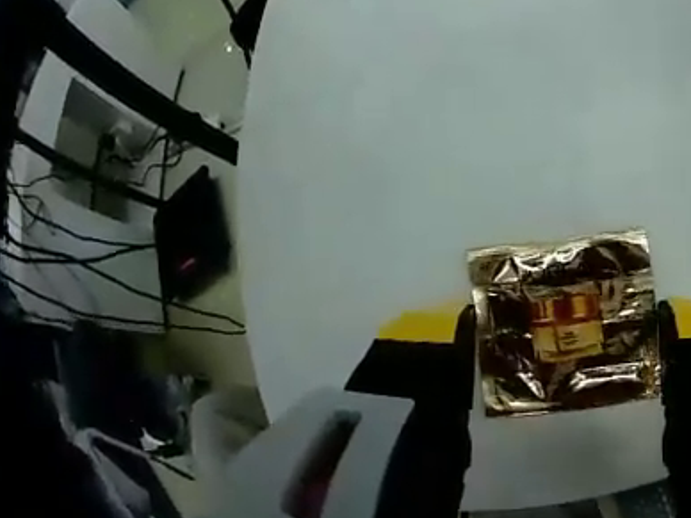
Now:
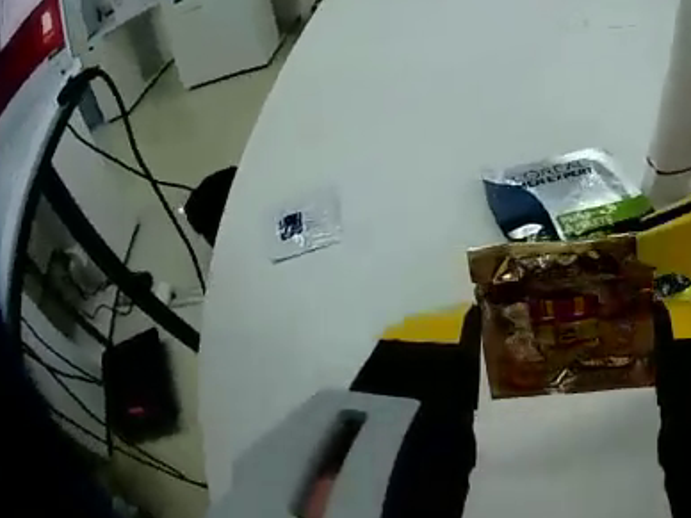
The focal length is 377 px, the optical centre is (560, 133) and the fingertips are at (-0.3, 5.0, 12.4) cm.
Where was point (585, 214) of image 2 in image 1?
out of view
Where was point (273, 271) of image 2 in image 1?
[352, 4]
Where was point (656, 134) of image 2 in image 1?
out of view
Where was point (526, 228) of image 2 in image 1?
out of view
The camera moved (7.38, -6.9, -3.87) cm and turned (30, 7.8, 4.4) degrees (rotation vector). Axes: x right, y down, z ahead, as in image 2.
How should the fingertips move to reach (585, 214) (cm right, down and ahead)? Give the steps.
Same point in image 1: out of view, so can't triangulate
Estimated depth ≈ 26.8 cm
Right of the camera = (x - centre x) × depth / focal length = (585 - 560) × 26.8 / 377 = 1.8 cm
Down from the camera = (y - centre y) × depth / focal length = (214 - 133) × 26.8 / 377 = 5.8 cm
Offset = (right, down, depth) - fingertips = (1.8, 5.8, 26.8) - (-0.3, 5.0, 12.4) = (2.1, 0.8, 14.4) cm
Between the fingers? no
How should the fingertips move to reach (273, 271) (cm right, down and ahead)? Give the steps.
Same point in image 1: (352, 4)
Lens distortion: too large to triangulate
Estimated depth ≈ 20.4 cm
Right of the camera ≈ -21.1 cm
Down from the camera ≈ 10.2 cm
Offset = (right, down, depth) - fingertips = (-21.1, 10.2, 20.4) - (-0.3, 5.0, 12.4) = (-20.8, 5.2, 8.0) cm
Between the fingers? no
